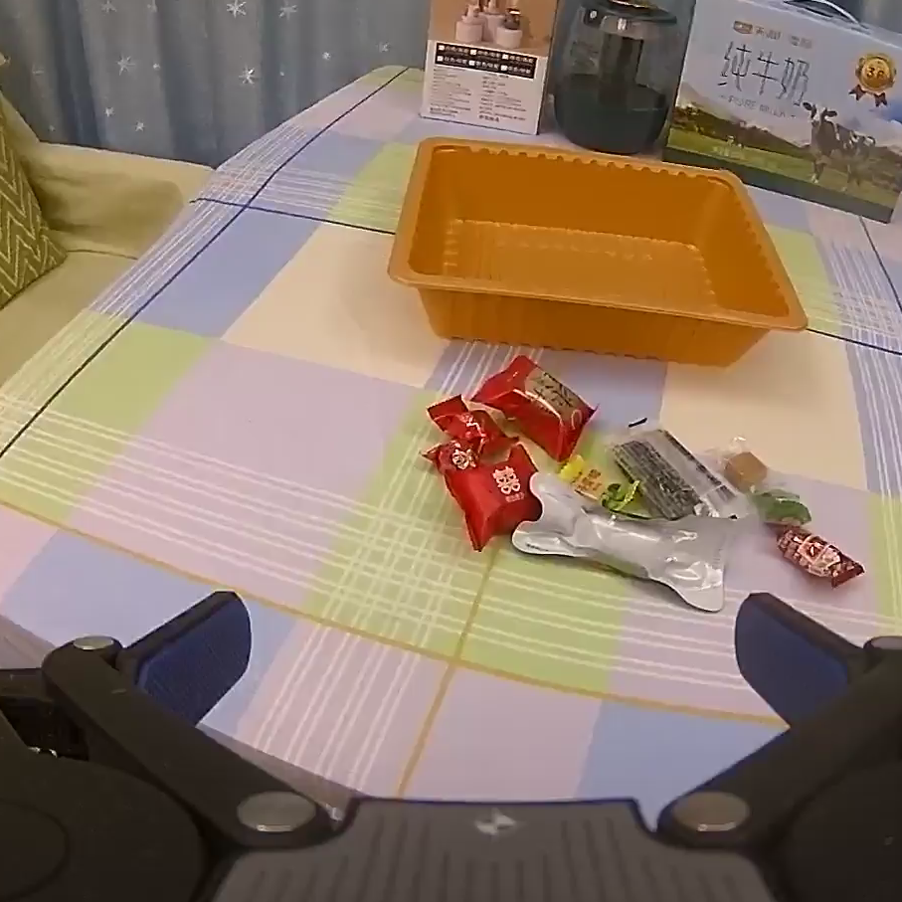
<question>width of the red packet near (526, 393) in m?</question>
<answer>Around 0.034 metres, I'd say.</answer>
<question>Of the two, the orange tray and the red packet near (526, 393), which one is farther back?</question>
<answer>The orange tray, I'd say.</answer>
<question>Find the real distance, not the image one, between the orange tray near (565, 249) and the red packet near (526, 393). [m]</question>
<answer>It's about 0.221 metres.</answer>
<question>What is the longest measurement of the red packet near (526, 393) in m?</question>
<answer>It's about 0.061 metres long.</answer>
